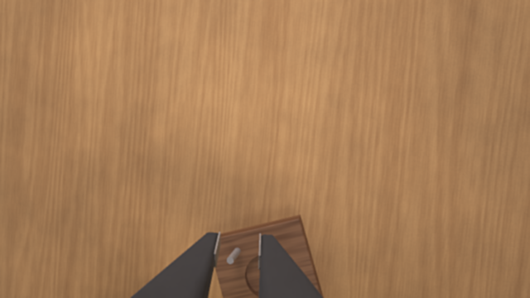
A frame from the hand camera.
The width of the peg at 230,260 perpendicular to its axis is 4 millimetres.
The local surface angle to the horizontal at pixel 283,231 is 0 deg.
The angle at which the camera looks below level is 80 deg.
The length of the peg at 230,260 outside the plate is 16 millimetres.
